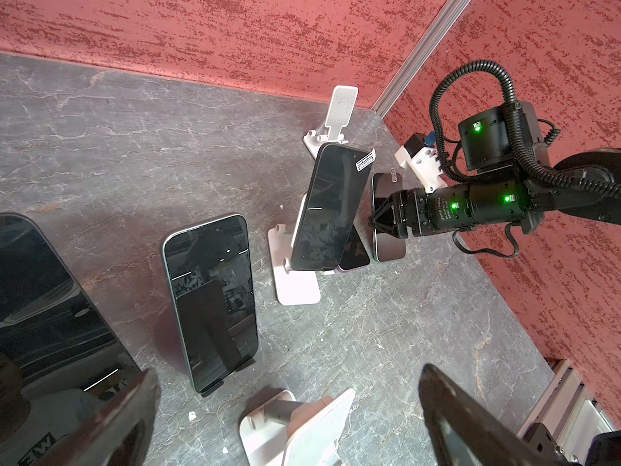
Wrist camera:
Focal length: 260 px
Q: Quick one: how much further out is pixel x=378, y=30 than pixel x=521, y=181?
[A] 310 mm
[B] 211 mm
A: A
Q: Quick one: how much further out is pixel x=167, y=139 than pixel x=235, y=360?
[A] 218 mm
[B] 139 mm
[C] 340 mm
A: B
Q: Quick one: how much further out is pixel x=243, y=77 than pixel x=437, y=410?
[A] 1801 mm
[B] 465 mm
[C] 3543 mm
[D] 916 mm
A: B
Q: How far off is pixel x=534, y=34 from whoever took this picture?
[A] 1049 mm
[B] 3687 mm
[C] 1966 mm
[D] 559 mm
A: D
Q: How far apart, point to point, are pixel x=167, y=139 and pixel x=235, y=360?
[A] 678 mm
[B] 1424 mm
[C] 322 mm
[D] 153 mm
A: C
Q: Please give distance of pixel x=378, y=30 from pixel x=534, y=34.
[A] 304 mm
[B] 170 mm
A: A
